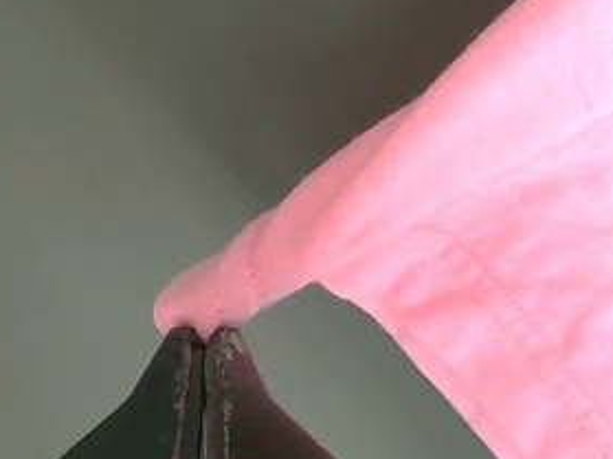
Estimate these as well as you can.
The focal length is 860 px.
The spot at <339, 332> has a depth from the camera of 8.7in.
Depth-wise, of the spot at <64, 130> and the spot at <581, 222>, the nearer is the spot at <581, 222>.
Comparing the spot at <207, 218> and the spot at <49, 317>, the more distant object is the spot at <49, 317>.
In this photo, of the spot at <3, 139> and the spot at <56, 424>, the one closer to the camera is the spot at <3, 139>.
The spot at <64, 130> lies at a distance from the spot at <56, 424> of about 4.3in.
